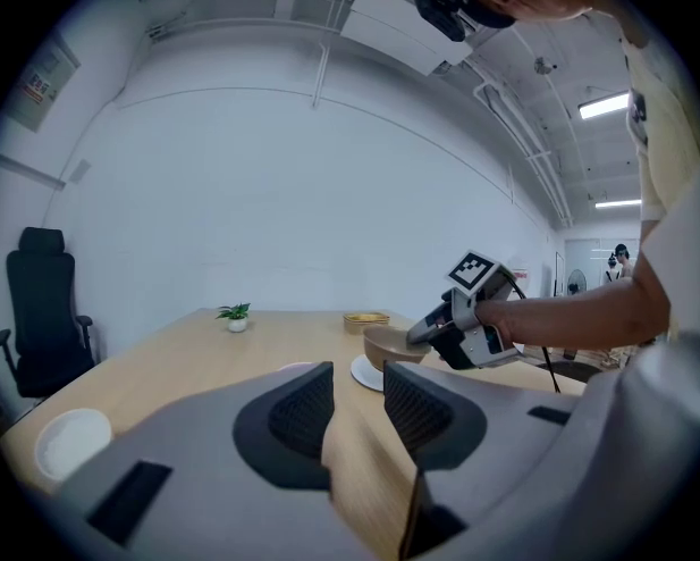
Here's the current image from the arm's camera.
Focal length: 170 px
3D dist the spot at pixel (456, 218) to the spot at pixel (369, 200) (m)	0.845
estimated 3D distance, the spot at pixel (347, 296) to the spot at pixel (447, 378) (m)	0.914
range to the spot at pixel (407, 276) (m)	1.115
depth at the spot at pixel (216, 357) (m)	0.323
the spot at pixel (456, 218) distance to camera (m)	1.279
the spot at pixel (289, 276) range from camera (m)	0.869
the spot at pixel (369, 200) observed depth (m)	0.998
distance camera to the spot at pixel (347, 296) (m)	0.978
